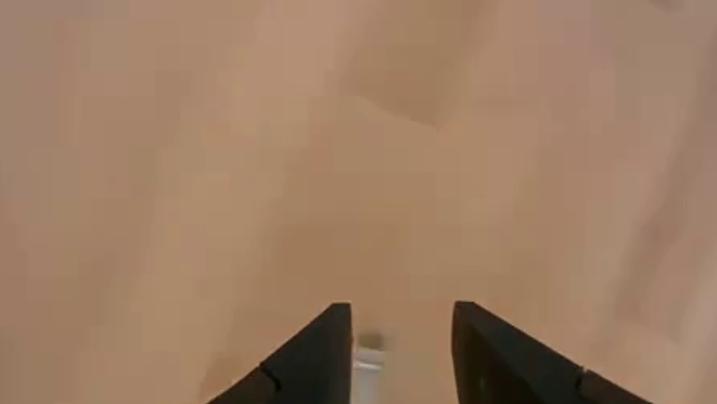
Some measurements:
Query: I need to know if pixel column 109, row 112 is closer than 3in to the camera.
Result: no
Query: Estimate the true distance between pixel column 288, row 217 and pixel column 217, row 393.
Result: 3in
Query: distance camera pixel column 146, row 45
Result: 8in
Query: More than 3in between the camera and pixel column 59, row 203?
Result: yes
Query: the depth at pixel column 637, row 324?
Result: 8in
Query: How far from the camera would you say pixel column 217, row 393 is?
Result: 8in
Query: What distance separates pixel column 374, row 211 from the camera?
Result: 8in
Query: How far away from the viewer does pixel column 288, row 217 sit?
Result: 8in
